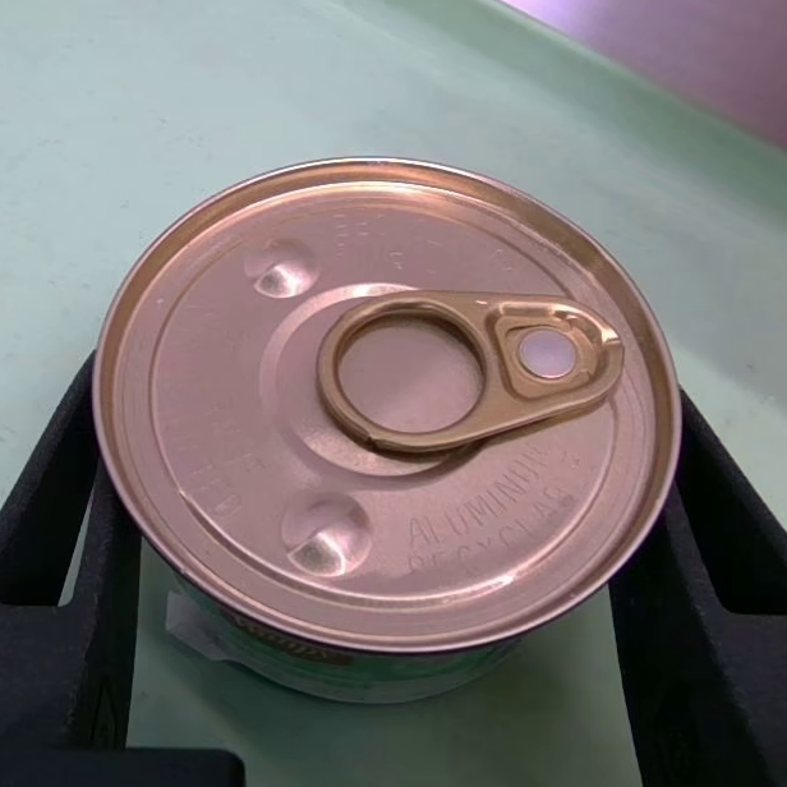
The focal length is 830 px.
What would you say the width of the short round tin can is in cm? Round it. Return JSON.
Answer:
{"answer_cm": 7}
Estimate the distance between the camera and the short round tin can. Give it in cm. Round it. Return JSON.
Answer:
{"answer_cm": 9}
